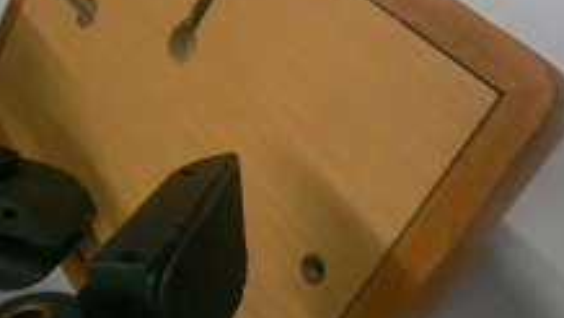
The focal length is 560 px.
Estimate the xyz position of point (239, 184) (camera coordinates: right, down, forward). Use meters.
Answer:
(-0.007, 0.004, 0.095)

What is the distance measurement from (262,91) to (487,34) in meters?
0.053

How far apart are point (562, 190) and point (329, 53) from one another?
0.249 ft

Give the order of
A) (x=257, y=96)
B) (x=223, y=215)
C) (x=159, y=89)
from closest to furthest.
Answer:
(x=223, y=215) → (x=257, y=96) → (x=159, y=89)

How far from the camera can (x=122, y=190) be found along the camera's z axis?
0.532 feet

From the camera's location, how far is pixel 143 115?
15.7 centimetres

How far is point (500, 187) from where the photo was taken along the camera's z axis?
0.095 m

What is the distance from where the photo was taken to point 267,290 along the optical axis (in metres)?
0.126

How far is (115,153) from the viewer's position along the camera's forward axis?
0.165m

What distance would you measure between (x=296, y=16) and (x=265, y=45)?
10 mm

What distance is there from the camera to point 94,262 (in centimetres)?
6.9

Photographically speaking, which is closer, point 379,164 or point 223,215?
point 223,215

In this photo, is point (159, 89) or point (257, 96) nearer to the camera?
point (257, 96)

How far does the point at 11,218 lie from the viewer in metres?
0.146

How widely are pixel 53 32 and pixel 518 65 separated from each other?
0.146 m

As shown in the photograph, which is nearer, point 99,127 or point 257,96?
point 257,96

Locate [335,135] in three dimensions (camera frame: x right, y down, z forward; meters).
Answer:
(0.011, -0.005, 0.117)

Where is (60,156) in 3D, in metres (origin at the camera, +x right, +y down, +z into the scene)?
(-0.065, -0.001, 0.182)

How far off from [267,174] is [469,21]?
5.5 centimetres

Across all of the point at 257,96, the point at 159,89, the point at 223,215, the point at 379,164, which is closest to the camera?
the point at 223,215

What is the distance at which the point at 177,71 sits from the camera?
149 mm

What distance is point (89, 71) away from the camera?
173 mm

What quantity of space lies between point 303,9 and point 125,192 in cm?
7.3
